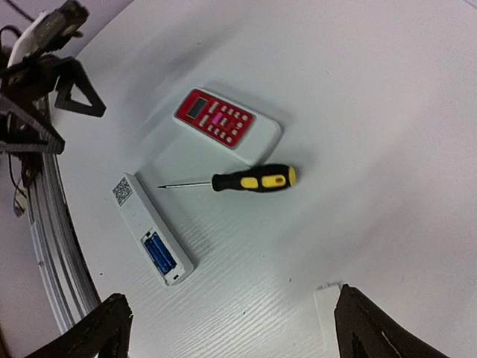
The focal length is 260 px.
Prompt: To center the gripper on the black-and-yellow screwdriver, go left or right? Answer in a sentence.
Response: With respect to the fingers, the black-and-yellow screwdriver is located on the right.

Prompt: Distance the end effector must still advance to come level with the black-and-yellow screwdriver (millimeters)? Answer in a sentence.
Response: The remaining forward travel before the fingers are even with the black-and-yellow screwdriver is 147 millimeters.

